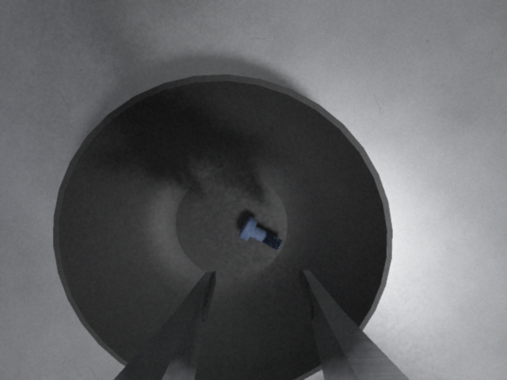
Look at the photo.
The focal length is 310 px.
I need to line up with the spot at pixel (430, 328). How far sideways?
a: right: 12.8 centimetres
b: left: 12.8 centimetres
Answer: a
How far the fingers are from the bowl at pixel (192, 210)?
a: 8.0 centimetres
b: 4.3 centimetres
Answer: a
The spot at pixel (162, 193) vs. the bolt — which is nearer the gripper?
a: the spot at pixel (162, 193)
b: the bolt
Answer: b
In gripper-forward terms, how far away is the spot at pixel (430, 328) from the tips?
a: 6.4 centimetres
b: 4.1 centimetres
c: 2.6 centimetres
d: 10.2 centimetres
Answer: a
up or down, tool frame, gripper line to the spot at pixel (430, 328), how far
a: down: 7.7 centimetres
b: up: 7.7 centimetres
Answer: a
